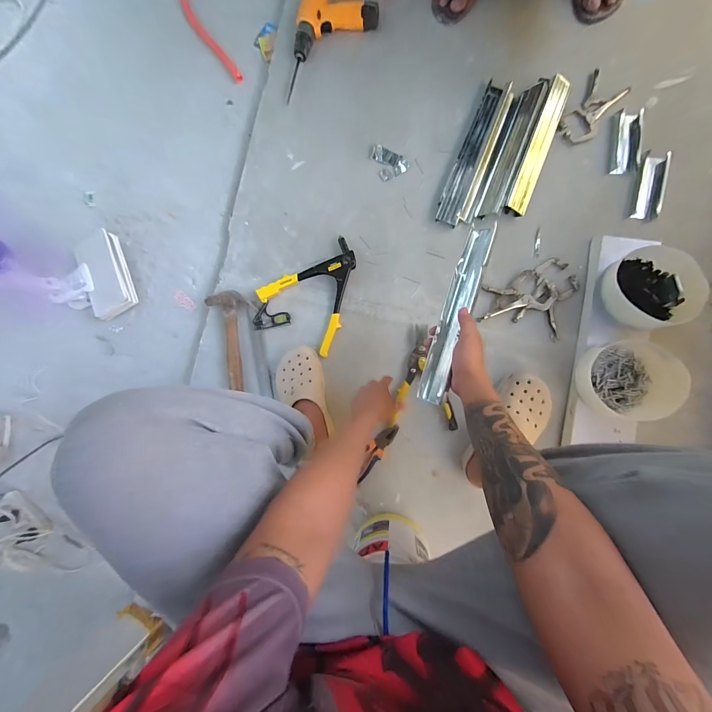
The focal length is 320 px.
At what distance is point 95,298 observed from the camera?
82.9 cm

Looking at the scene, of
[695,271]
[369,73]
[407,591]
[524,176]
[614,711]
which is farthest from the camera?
[369,73]

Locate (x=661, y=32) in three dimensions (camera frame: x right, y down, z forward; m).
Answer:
(0.655, -0.695, 0.682)

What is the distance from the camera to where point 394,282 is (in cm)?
74.6

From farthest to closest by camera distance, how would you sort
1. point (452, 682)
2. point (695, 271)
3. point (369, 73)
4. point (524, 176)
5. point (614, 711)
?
point (369, 73)
point (524, 176)
point (695, 271)
point (452, 682)
point (614, 711)

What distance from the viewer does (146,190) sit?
861mm

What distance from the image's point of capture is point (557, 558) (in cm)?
27.4

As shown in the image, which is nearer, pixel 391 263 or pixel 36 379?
pixel 391 263

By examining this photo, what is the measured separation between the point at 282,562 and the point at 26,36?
1.662 m

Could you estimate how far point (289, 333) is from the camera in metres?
0.768

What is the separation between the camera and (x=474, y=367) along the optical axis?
46.0cm

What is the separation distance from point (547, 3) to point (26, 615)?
6.685 ft

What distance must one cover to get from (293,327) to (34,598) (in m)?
1.016

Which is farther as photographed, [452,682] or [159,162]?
[159,162]

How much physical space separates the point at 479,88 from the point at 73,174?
3.582 ft

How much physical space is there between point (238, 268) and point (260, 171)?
0.845 ft

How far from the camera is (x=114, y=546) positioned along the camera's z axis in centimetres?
27.4

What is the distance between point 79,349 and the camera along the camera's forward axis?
33.34 inches

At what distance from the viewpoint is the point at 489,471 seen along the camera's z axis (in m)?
0.360

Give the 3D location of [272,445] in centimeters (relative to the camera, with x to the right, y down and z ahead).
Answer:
(-12.8, 13.6, 48.4)

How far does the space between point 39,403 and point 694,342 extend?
1566 millimetres

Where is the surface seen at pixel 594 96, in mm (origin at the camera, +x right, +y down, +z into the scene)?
(539, -586, 716)
